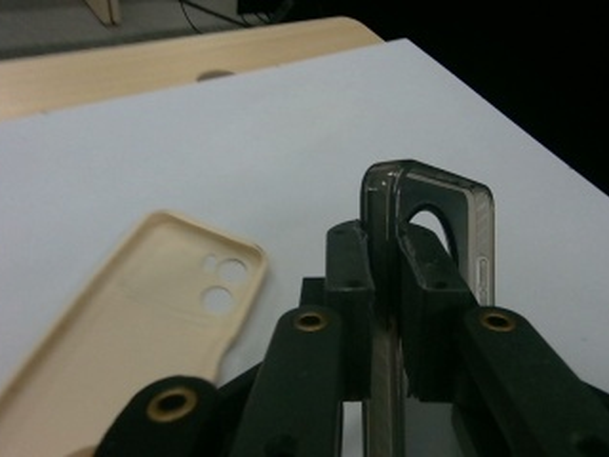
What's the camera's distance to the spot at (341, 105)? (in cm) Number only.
38.8

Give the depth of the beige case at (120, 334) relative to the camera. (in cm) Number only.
22.3

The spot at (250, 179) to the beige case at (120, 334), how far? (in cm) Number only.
13.6

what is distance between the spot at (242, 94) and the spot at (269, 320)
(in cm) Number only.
21.4

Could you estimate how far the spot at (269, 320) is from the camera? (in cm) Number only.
24.4

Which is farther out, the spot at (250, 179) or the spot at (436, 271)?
spot at (250, 179)

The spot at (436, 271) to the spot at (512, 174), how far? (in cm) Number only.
34.4

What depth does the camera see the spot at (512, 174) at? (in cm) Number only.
37.5

